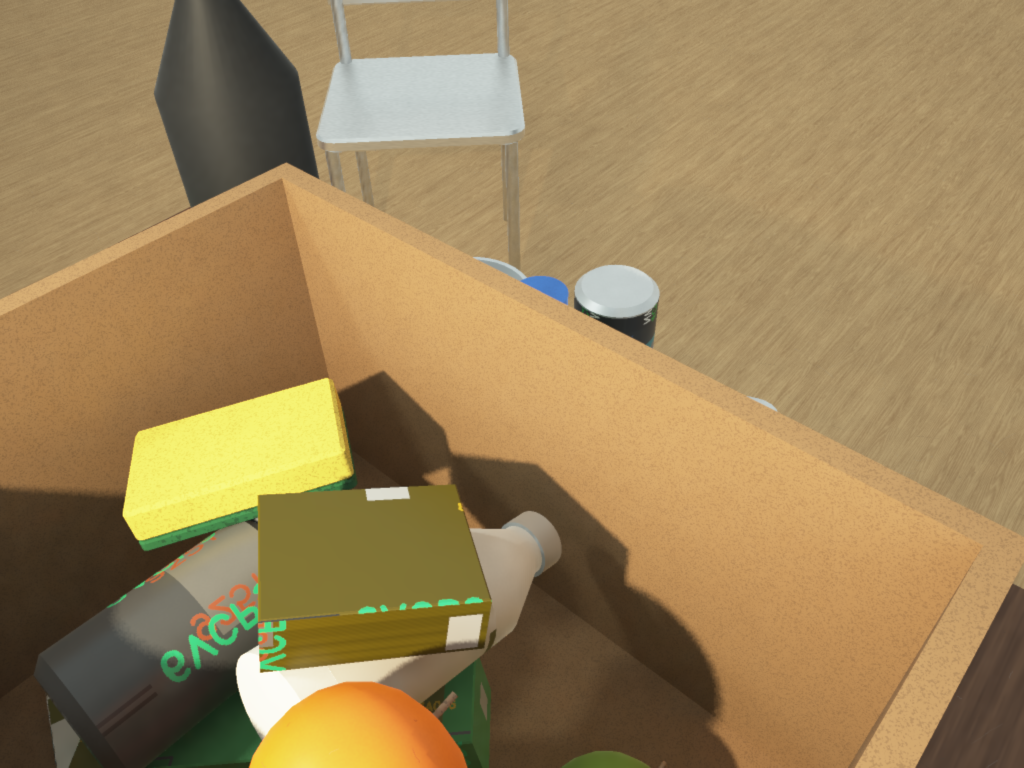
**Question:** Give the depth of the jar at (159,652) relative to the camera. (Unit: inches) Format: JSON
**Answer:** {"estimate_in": 13.9}

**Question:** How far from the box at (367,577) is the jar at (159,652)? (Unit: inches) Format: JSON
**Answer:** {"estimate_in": 4.3}

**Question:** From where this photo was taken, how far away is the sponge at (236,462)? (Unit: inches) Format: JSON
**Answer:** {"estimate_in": 15.7}

